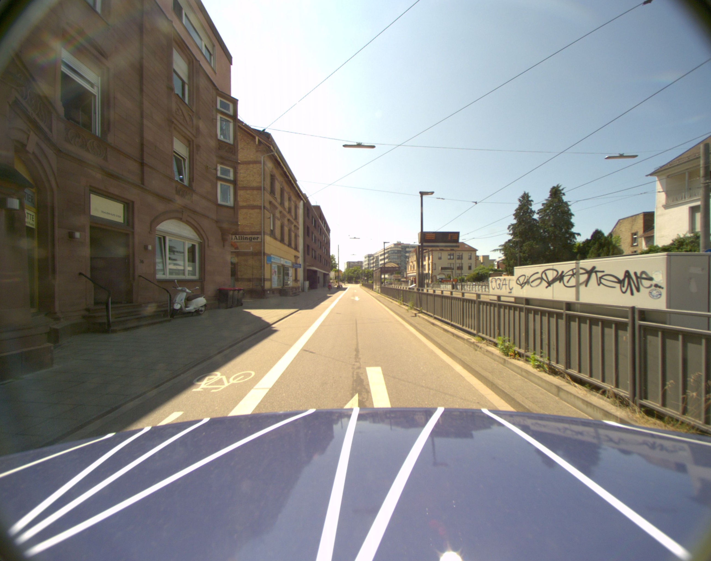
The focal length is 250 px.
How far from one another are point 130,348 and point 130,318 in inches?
96.3

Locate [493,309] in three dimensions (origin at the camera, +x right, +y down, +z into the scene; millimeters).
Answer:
(2504, 480, 4580)

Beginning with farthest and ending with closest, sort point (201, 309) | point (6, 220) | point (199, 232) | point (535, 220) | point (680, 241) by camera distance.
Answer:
point (535, 220) > point (680, 241) > point (199, 232) > point (201, 309) > point (6, 220)

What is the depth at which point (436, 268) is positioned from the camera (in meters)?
79.5

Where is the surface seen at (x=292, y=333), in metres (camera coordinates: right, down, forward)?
(-2.08, 1.64, 8.10)

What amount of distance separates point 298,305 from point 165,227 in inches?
357

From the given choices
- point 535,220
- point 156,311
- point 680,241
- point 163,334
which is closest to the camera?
point 163,334

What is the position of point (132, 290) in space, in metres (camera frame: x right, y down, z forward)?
(-7.24, 0.23, 8.04)

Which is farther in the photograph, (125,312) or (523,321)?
(125,312)

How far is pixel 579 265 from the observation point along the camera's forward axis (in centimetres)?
3662

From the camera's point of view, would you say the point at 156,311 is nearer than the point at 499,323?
No

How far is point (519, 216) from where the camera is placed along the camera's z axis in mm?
41173

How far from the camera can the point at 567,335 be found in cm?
288

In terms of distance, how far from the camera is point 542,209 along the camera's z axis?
41.9 meters

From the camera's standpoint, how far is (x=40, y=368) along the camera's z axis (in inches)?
157

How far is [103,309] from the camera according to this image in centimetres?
780

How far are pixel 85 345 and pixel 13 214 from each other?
11.6ft

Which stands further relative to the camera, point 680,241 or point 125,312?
point 680,241

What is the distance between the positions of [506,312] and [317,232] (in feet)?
151

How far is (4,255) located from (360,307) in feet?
42.1

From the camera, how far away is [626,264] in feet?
74.5

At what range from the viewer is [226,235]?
13.6 meters

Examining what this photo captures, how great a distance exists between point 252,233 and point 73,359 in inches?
647
